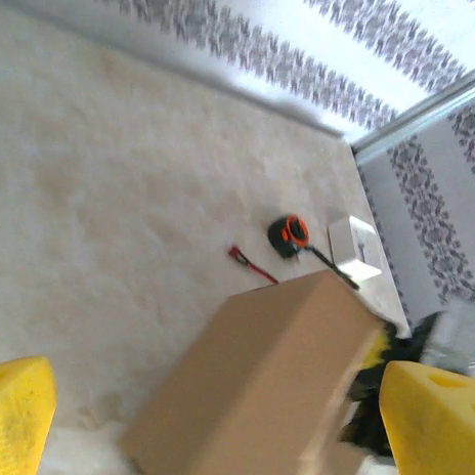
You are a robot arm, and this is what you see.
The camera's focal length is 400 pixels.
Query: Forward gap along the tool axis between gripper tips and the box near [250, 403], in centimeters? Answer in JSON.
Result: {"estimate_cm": 7.9}
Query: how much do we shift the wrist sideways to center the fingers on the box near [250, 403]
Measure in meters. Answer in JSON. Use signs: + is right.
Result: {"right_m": 0.017}
